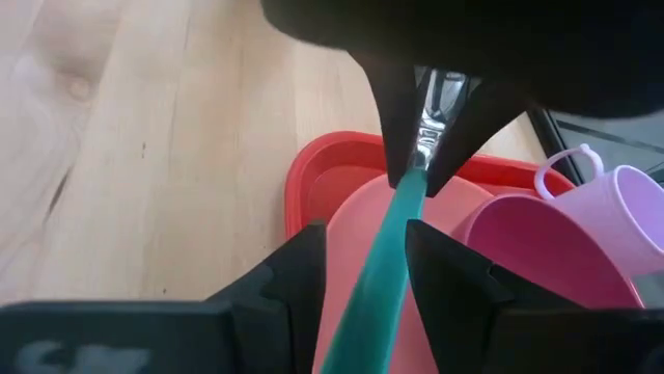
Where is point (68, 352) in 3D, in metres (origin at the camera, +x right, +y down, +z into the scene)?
(-0.028, 0.018, 0.035)

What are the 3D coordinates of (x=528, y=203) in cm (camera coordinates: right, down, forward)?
(13.0, 1.1, 22.0)

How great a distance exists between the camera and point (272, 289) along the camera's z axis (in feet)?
0.209

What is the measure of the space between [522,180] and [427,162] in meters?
0.258

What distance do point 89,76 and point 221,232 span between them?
0.139 metres

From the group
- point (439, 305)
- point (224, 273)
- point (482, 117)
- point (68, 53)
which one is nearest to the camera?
point (439, 305)

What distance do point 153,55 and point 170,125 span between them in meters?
0.064

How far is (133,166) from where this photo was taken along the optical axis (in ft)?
0.681

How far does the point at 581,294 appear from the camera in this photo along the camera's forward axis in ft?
0.765

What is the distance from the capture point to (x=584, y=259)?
23.3cm

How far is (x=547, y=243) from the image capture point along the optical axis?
0.236m

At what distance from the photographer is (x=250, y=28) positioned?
0.310m

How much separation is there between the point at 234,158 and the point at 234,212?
42 mm

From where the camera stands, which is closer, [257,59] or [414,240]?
[414,240]

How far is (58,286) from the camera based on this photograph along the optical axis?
165mm

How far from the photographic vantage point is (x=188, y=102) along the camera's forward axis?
24.5 centimetres

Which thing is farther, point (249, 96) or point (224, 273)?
point (249, 96)
